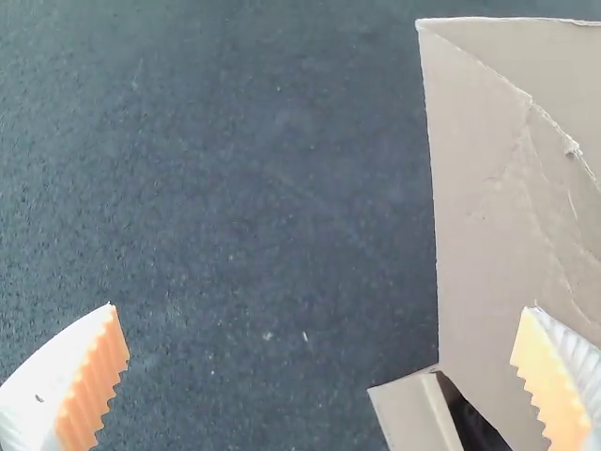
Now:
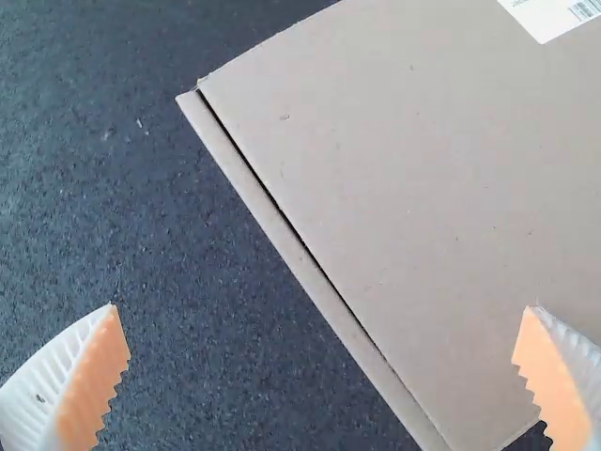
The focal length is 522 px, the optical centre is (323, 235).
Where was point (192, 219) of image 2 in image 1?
[342, 436]
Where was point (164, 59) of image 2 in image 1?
[334, 278]
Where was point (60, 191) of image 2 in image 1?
[212, 371]
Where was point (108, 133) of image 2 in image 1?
[271, 334]
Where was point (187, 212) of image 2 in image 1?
[338, 429]
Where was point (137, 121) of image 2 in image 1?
[303, 333]
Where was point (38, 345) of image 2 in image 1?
out of view
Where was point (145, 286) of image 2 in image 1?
out of view
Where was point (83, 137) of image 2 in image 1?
[242, 327]
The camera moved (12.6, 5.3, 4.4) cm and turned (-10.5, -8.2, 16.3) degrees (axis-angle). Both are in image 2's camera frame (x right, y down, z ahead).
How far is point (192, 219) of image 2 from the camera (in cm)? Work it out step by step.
Same point in image 1: (342, 436)
Lens distortion: too large to triangulate
Estimated depth ≈ 22.0 cm
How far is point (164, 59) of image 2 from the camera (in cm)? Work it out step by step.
Same point in image 1: (334, 278)
Lens distortion: too large to triangulate
Estimated depth ≈ 23.9 cm
